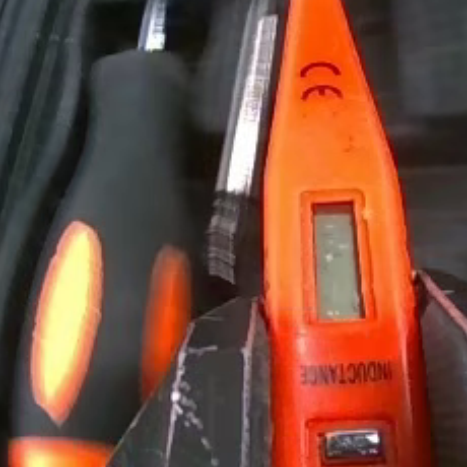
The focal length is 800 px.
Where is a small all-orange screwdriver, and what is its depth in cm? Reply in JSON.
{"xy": [334, 297], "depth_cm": 9.0}
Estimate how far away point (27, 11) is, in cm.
14.6
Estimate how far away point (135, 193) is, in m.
0.126
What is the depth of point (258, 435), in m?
0.067
